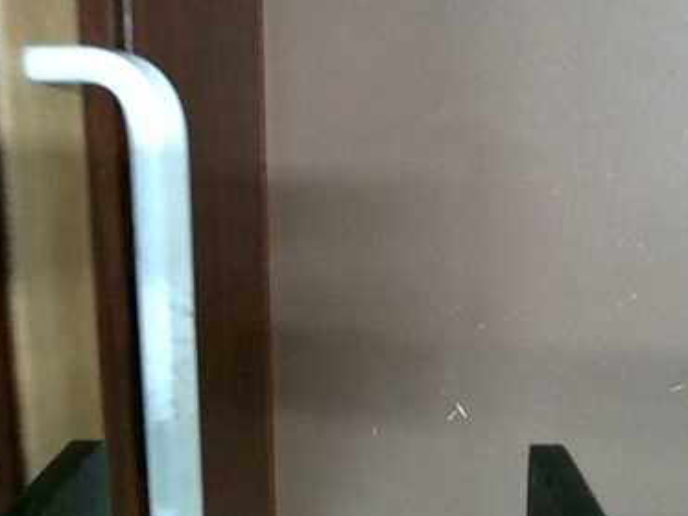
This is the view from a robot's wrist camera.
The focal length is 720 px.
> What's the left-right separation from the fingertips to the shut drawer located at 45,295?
6.1 cm left
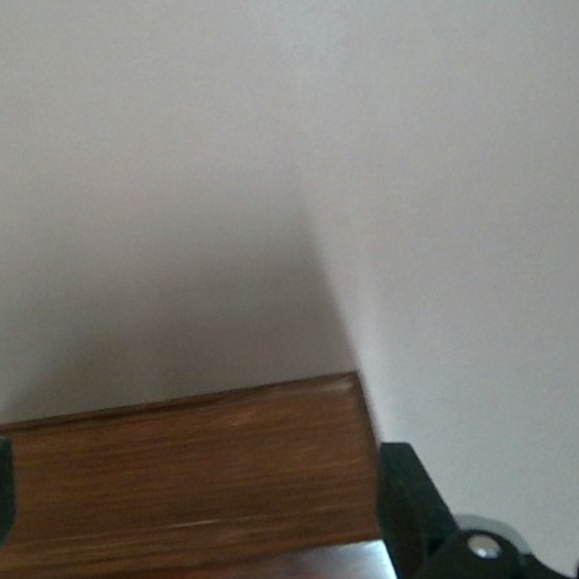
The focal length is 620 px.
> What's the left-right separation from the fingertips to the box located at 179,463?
2.9 cm left
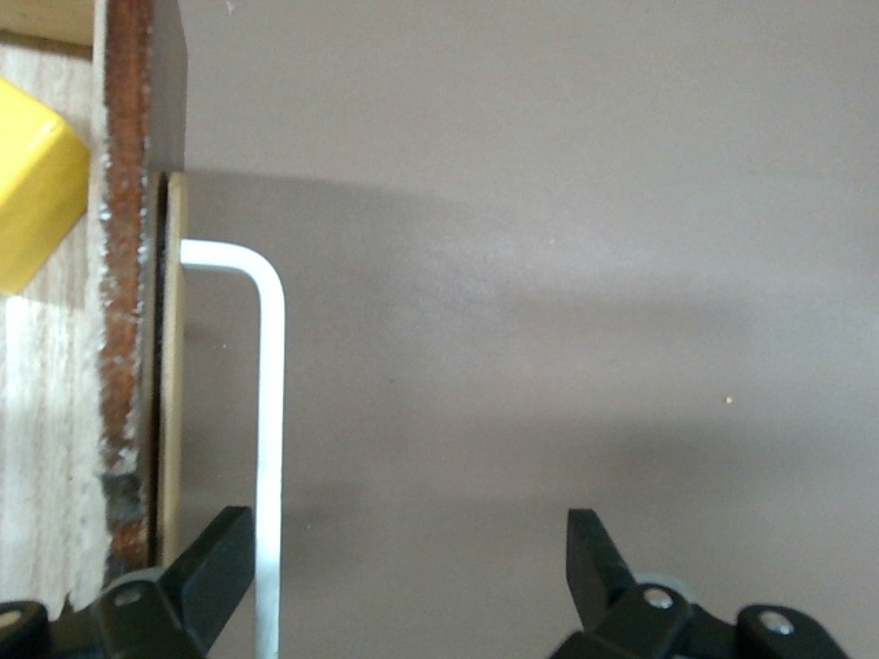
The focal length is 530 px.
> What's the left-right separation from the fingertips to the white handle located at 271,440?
3.7 cm left
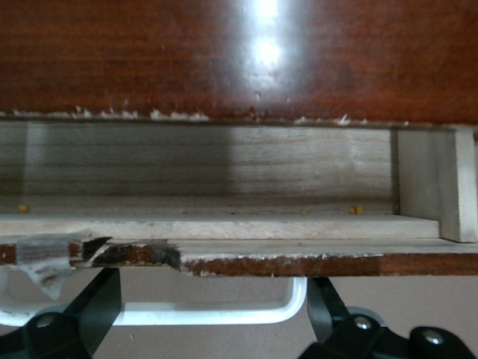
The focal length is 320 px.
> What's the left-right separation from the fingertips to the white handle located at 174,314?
2.8 cm left
